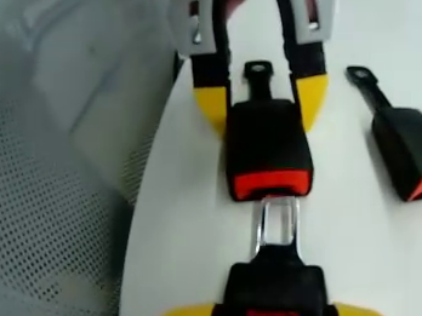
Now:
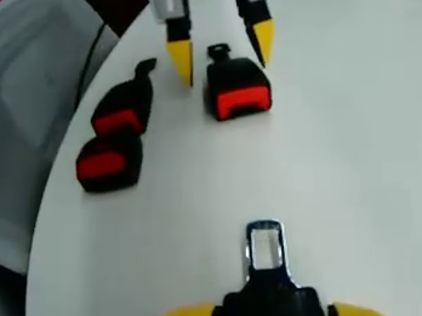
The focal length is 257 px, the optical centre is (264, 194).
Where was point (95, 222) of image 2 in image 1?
out of view
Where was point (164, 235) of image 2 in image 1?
out of view
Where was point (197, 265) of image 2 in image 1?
out of view
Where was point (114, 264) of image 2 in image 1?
out of view
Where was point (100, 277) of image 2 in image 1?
out of view
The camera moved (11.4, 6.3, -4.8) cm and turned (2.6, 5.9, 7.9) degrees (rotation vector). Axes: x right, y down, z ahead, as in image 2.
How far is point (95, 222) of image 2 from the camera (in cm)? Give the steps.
In image 1: out of view, so can't triangulate
Depth by eye ≈ 16.3 cm
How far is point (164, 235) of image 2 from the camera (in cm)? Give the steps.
In image 1: out of view, so can't triangulate
Depth by eye ≈ 15.8 cm
